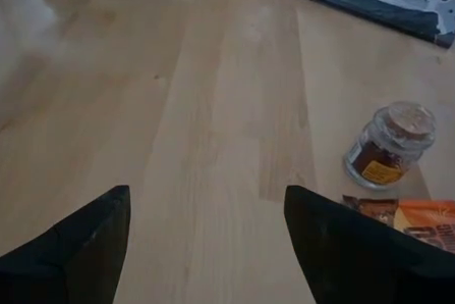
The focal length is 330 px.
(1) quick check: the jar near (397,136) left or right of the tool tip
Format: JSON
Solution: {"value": "right"}
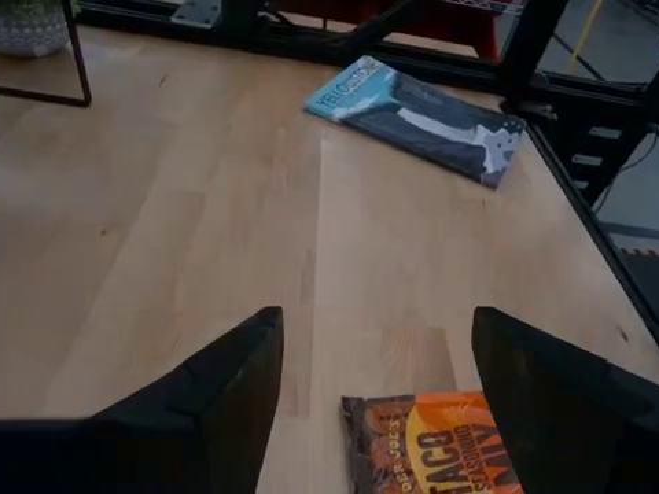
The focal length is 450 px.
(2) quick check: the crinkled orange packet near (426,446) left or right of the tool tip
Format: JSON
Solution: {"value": "right"}
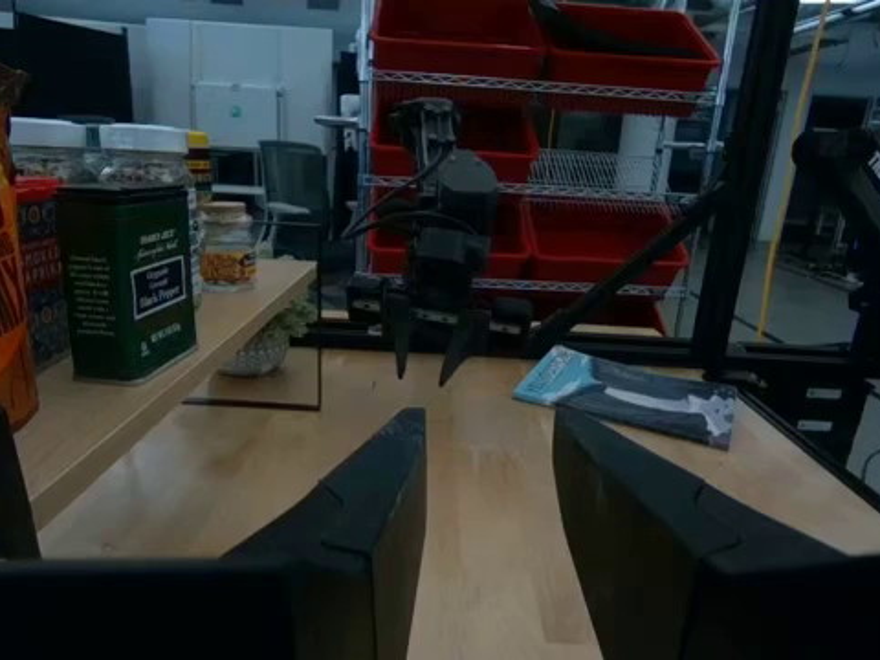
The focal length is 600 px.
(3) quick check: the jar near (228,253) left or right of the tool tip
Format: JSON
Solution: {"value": "left"}
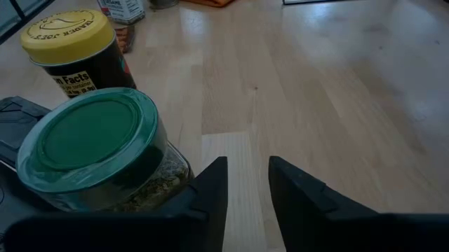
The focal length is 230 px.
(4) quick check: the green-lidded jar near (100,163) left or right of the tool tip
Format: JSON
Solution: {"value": "left"}
